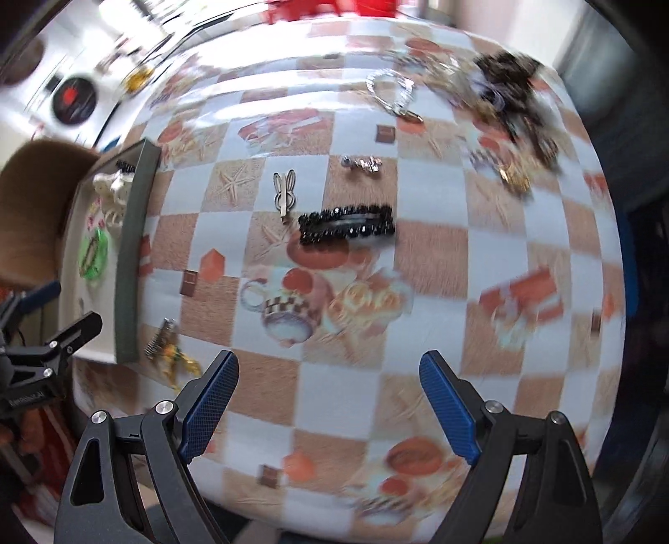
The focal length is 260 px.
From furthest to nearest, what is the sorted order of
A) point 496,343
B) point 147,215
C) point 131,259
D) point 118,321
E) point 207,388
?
point 147,215
point 131,259
point 118,321
point 496,343
point 207,388

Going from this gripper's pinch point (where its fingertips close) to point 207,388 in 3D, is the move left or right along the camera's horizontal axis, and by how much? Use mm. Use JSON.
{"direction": "left", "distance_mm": 46}

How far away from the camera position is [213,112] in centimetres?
26.5

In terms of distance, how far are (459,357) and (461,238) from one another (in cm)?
10.1

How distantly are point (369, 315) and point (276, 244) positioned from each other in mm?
101

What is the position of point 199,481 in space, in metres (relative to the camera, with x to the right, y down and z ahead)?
(-0.141, 0.213, 0.194)

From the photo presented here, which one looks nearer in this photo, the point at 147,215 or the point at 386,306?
the point at 386,306

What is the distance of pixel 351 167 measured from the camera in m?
0.222

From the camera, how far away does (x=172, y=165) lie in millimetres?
262

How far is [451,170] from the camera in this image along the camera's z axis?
8.18 inches

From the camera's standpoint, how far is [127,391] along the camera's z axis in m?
0.229

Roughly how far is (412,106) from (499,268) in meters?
0.195

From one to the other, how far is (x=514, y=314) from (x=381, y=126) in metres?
0.223

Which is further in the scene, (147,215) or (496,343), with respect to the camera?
(147,215)

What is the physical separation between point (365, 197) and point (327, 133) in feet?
0.286

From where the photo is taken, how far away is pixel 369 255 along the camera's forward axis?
0.685 feet

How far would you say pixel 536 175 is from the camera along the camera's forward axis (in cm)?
19.2

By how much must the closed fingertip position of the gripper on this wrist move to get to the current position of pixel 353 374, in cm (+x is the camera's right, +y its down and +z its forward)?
(2.0, 3.4, 6.8)

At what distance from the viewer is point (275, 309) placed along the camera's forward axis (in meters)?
0.214

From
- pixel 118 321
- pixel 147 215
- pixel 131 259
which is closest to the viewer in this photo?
pixel 118 321

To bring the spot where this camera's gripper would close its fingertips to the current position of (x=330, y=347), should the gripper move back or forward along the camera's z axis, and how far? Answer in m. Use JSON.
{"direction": "forward", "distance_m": 0.074}

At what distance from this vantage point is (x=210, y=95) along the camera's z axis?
27.4 centimetres

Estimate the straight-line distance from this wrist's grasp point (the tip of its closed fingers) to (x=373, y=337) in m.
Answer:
0.079

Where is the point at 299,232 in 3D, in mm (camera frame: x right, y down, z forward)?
(-25, -47, 220)

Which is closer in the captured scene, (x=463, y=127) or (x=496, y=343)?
(x=496, y=343)

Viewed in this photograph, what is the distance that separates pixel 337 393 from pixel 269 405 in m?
0.061

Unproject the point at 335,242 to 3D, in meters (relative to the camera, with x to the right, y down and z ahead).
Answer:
(0.006, -0.036, 0.214)
